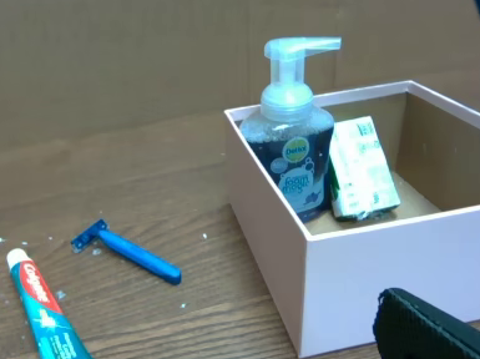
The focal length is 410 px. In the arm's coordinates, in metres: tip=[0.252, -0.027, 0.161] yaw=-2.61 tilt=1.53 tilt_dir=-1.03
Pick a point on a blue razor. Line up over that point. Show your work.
Blue razor: at (127, 249)
Where the gripper would land: below the picture
Gap right in the picture ≈ -0.062 m
Gap up in the picture ≈ 0.206 m
Picture right, in the arm's axes = (cos(yaw), sin(yaw)) = (cos(-2.61), sin(-2.61)) = (-0.862, -0.507)
Picture up, in the arm's axes = (-sin(yaw), cos(yaw)) = (0.507, -0.862)
Move = gap right · picture right + gap up · picture up = -0.062 · (-0.862, -0.507) + 0.206 · (0.507, -0.862) = (0.158, -0.146) m
Goal = tip + move = (0.252, -0.027) + (0.158, -0.146) = (0.410, -0.173) m
Distance to move = √(0.158² + (-0.146)²) = 0.215 m
Lined up before moving (within 0.02 m)? 0.215 ≥ 0.02, so no
